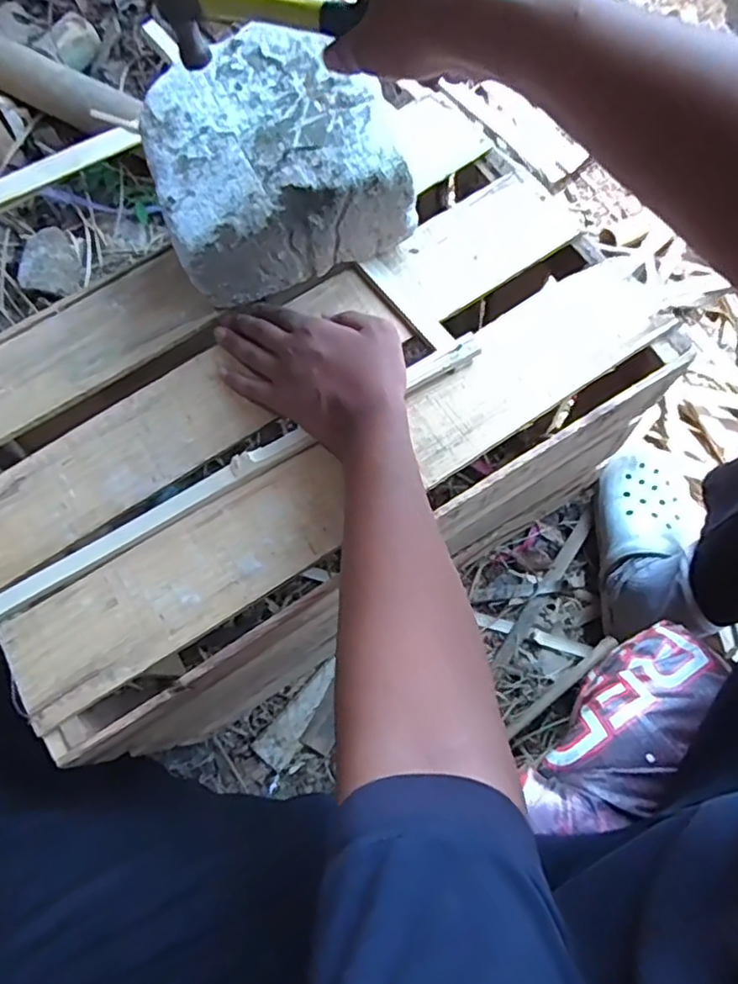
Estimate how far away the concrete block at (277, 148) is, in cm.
53.6
